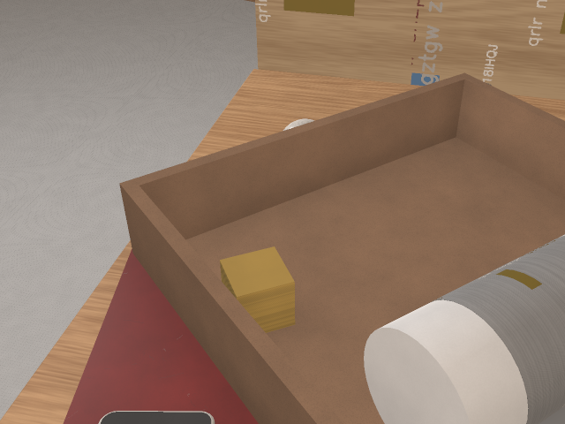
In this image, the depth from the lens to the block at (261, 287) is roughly 489mm.
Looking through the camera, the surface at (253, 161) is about 608mm away.
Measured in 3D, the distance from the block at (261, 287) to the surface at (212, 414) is 95mm.
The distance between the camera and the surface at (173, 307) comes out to 542mm.
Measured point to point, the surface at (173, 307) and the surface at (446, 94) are 375mm apart.
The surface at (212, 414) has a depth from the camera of 457mm.
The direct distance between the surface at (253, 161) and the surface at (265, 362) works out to 252mm.
